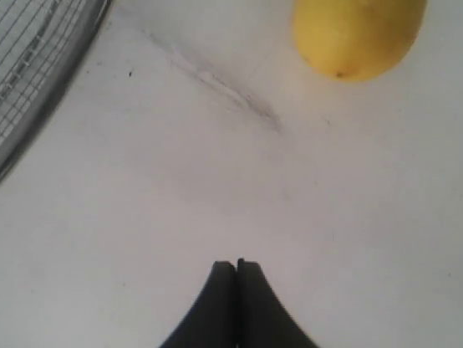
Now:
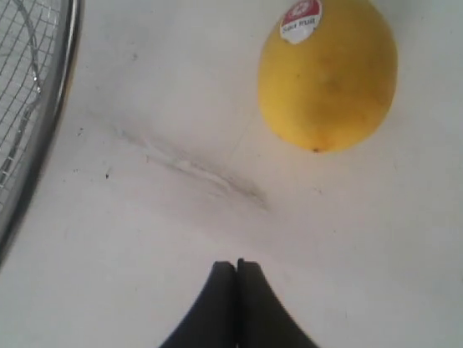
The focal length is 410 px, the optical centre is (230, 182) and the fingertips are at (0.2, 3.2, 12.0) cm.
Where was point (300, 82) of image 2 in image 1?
[341, 3]
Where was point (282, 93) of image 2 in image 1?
[321, 13]
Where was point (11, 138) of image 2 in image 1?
[41, 17]
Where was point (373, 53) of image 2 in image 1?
out of view
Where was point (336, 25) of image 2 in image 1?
out of view
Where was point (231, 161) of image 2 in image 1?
[251, 80]
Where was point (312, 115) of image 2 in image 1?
[346, 38]
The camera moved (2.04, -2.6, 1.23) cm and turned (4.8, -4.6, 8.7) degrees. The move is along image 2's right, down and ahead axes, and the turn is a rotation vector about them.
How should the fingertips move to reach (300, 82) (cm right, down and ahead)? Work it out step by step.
Match in image 1: (341, 3)
Lens distortion: small
Without the rotation = (341, 3) rotated by (-4.8, 4.6, -8.7) degrees = (347, 22)
Parallax in y = 22 - 82 = -60 px
Pixels from centre = 22 - 182 = -160 px
Depth = (focal length × move down - pixels from centre × move ahead) / parallax = (410 × (-2.6) - (-160) × 1.23) / (-60) = (-1066 - (-196.8)) / (-60) = -869.2 / (-60) = 14.5 cm
Right of the camera = (x - centre x) × depth / focal length = (300 - 230) × 14.5 / 410 = 2.5 cm
Down from the camera = (y - centre y) × depth / focal length = (82 - 182) × 14.5 / 410 = -3.5 cm
From the fingertips = (right, down, depth) - fingertips = (2.5, -3.5, 14.5) - (0.2, 3.2, 12.0) = (2.3, -6.7, 2.5) cm
If I closed now, would that point be between the fingertips? no
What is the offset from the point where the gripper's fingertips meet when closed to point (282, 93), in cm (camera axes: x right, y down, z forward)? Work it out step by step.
Match in image 1: (321, 13)
Lens distortion: small
Without the rotation = (321, 13) rotated by (-4.8, 4.6, -8.7) degrees = (329, 35)
Parallax in y = 35 - 93 = -58 px
Pixels from centre = 35 - 182 = -147 px
Depth = (focal length × move down - pixels from centre × move ahead) / parallax = (410 × (-2.6) - (-147) × 1.23) / (-58) = (-1066 - (-180.81)) / (-58) = -885.19 / (-58) = 15.3 cm
Right of the camera = (x - centre x) × depth / focal length = (282 - 230) × 15.3 / 410 = 1.9 cm
Down from the camera = (y - centre y) × depth / focal length = (93 - 182) × 15.3 / 410 = -3.3 cm
From the fingertips = (right, down, depth) - fingertips = (1.9, -3.3, 15.3) - (0.2, 3.2, 12.0) = (1.7, -6.5, 3.3) cm
If I closed now, would that point be between the fingertips? no
